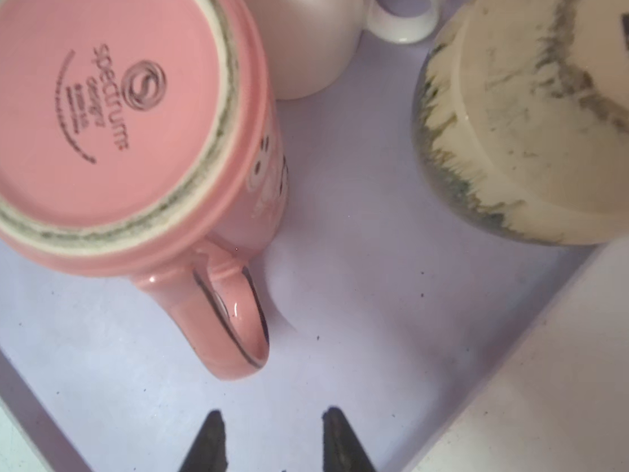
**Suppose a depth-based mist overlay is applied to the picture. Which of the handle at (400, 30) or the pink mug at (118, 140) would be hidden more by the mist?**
the handle

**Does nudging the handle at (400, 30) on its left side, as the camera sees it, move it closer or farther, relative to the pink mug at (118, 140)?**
farther

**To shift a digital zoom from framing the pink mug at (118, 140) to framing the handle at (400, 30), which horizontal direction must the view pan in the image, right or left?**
right

